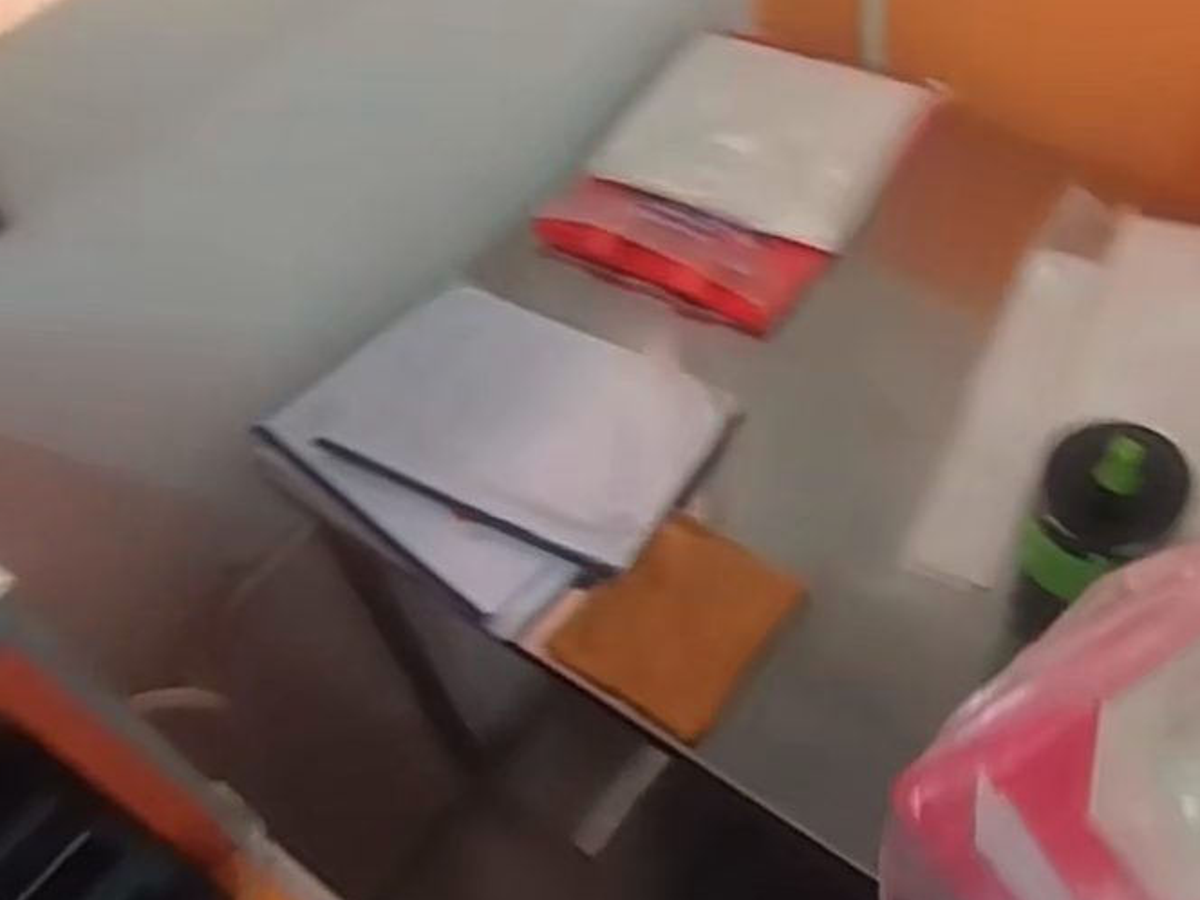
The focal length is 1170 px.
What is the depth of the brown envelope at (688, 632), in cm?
87.7
